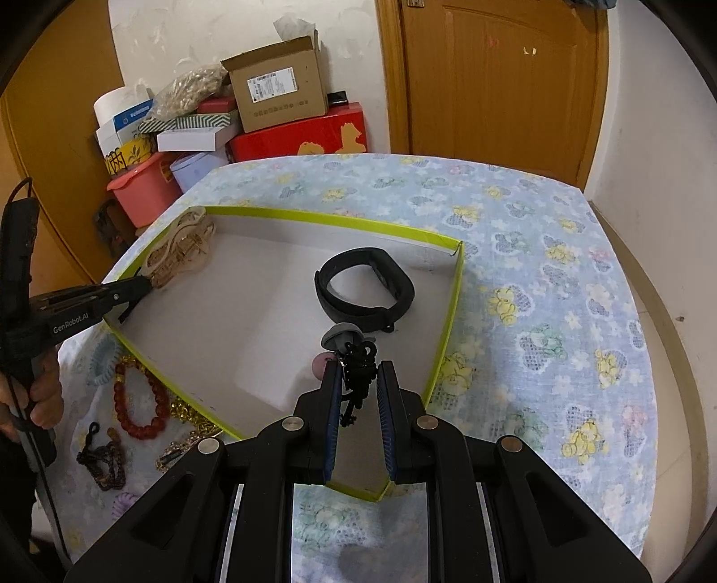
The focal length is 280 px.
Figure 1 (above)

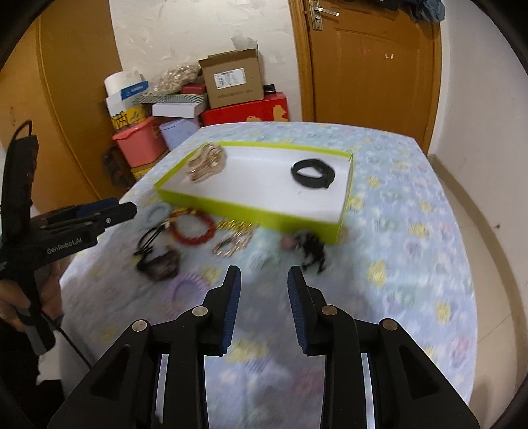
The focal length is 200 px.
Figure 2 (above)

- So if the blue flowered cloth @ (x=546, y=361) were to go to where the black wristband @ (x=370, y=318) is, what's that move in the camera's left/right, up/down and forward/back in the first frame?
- 108mm to the left, 27mm up and 16mm forward
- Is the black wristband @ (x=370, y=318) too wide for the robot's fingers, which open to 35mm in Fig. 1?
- yes
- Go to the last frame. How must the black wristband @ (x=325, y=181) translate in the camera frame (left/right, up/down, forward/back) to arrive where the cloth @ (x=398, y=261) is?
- 58mm to the right, 97mm down and 87mm back
